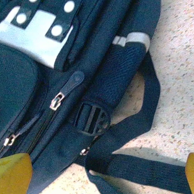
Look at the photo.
how much left or right till im lined up with the buckle at (x=92, y=118)
=> Maybe 1.5 cm to the left.
Compute the distance along the gripper's forward axis from the finger tips to the strap at (x=141, y=167).
=> 5.7 cm or so.
how far left or right do the fingers have to go to be in line with the strap at (x=141, y=167)
=> 3.3 cm to the right or so.
Distance from the jaw tips to the buckle at (x=92, y=118) along the approach axis?
=> Something like 8.1 cm.
How much do I need to move up or down, in my own frame, to center the gripper on the strap at (x=141, y=167)?
=> 6.7 cm down.
